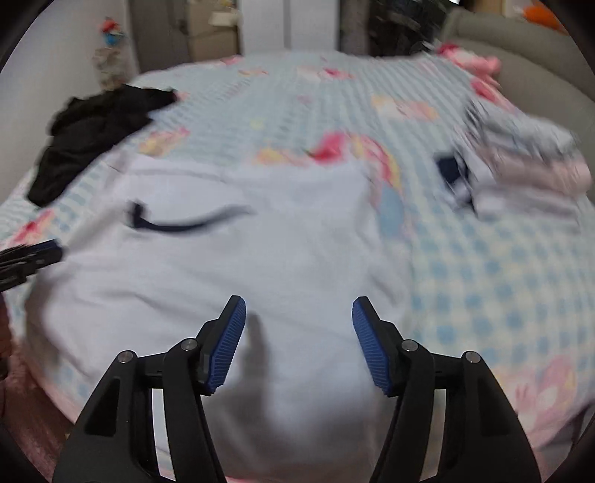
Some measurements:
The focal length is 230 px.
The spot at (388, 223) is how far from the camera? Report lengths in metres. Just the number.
0.193
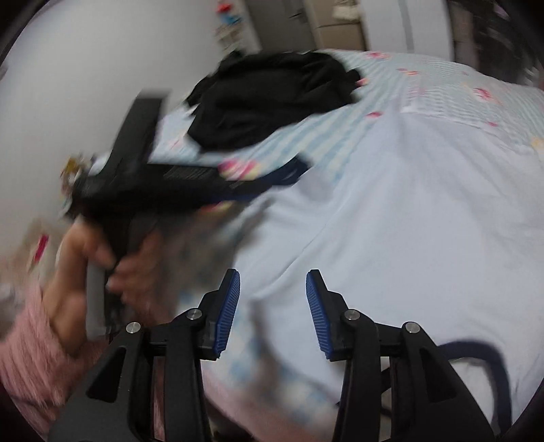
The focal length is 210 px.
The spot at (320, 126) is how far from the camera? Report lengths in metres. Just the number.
0.284
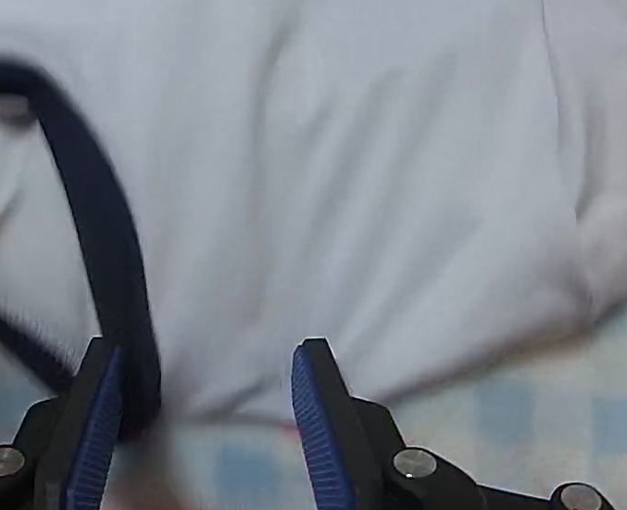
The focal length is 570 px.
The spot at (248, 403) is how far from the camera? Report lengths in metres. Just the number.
0.114
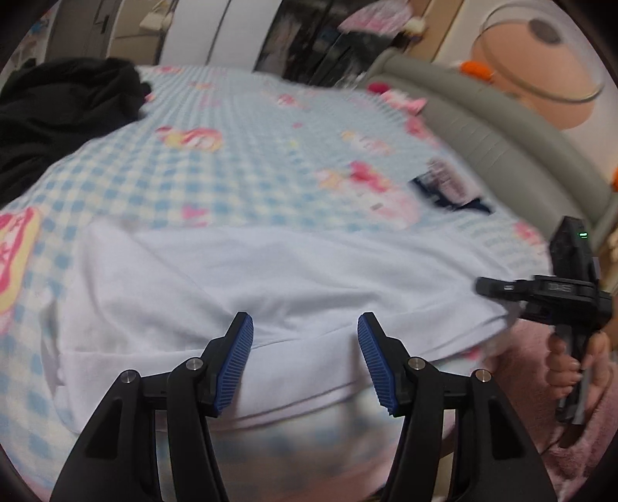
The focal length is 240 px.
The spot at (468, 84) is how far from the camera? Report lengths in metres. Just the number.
0.671
